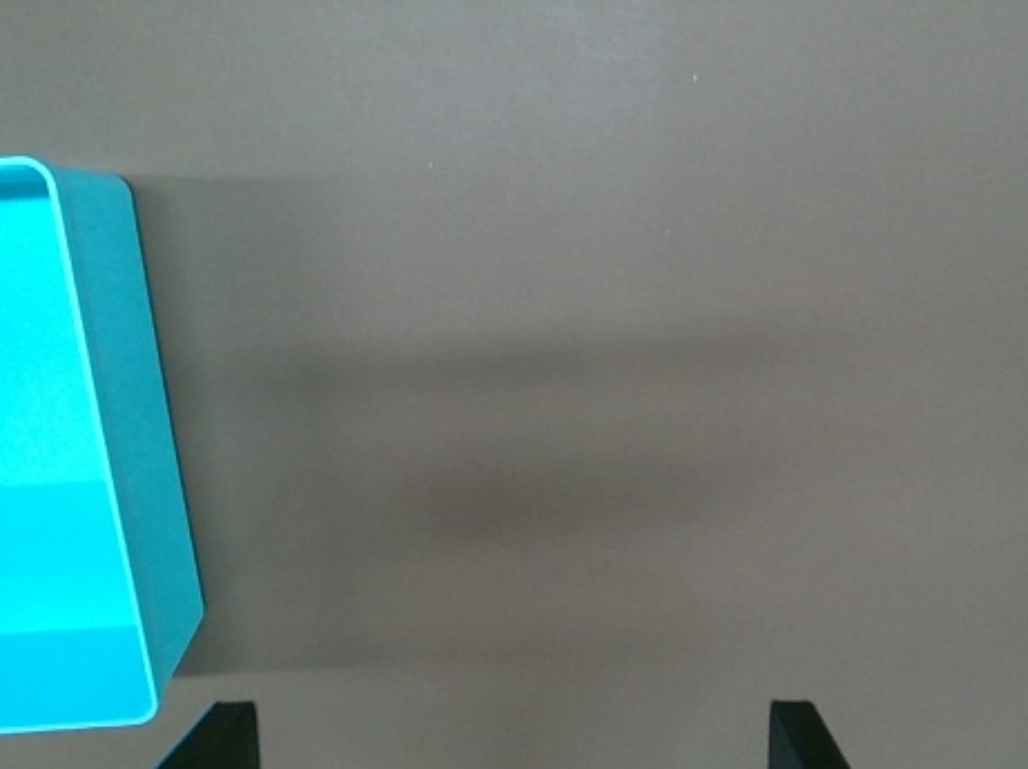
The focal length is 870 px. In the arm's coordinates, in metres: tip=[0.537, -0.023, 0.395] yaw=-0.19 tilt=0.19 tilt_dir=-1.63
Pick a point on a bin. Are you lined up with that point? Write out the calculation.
Bin: pixel (152, 516)
Spot straight below the gripper: (537, 311)
Error right in the image ~ -0.232 m
Error up in the image ~ -0.106 m
Image right, in the arm's axes = (cos(yaw), sin(yaw)) = (cos(-0.19), sin(-0.19)) = (0.982, -0.189)
Image up, in the arm's axes = (-sin(yaw), cos(yaw)) = (0.189, 0.982)
Move = error right * image right + error up * image up = -0.232 * (0.982, -0.189) + (-0.106) * (0.189, 0.982) = (-0.248, -0.060) m
New position = tip + move = (0.537, -0.023) + (-0.248, -0.060) = (0.289, -0.083) m
Distance to move = sqrt((-0.248)**2 + (-0.060)**2) = 0.255 m
Lined up (within 0.02 m)? 0.255 >= 0.02, so no
